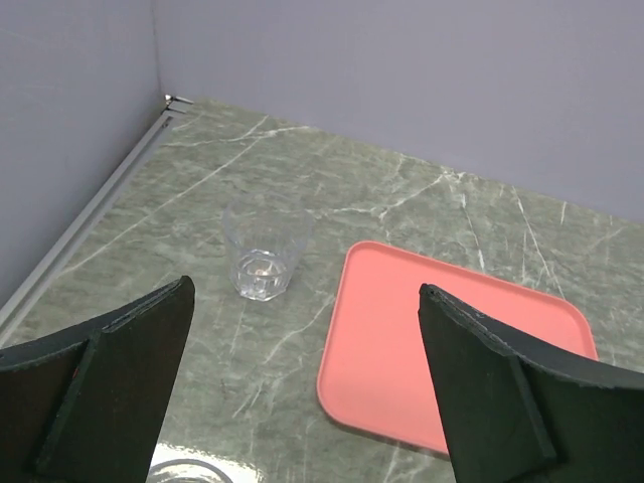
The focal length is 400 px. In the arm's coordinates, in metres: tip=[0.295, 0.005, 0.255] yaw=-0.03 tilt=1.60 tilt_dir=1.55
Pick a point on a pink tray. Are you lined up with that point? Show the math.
Pink tray: pixel (374, 381)
Where the gripper would land, going straight down: (252, 452)
Offset right in the picture ≈ 0.111 m
Offset up in the picture ≈ 0.069 m
Picture right, in the arm's axes = (cos(yaw), sin(yaw)) = (cos(-0.03), sin(-0.03)) = (1.000, -0.030)
Picture up, in the arm's axes = (-sin(yaw), cos(yaw)) = (0.030, 1.000)
Move = offset right × picture right + offset up × picture up = 0.111 × (1.000, -0.030) + 0.069 × (0.030, 1.000) = (0.113, 0.066) m
New position = tip + move = (0.295, 0.005) + (0.113, 0.066) = (0.408, 0.071) m
Distance to move = √(0.113² + 0.066²) = 0.131 m
Lined up (within 0.02 m)? 0.131 ≥ 0.02, so no
